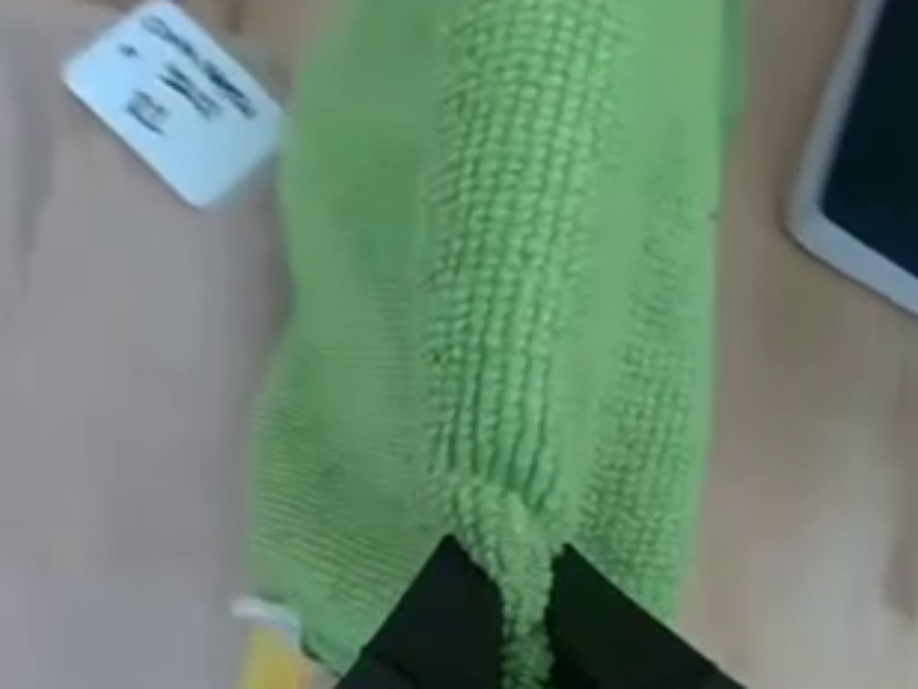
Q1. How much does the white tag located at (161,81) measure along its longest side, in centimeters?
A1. 5.0 cm.

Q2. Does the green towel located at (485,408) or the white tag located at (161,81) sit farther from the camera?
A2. The white tag.

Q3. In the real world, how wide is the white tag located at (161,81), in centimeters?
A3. 3.4 cm.

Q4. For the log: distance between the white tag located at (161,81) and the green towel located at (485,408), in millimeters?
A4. 171 mm.

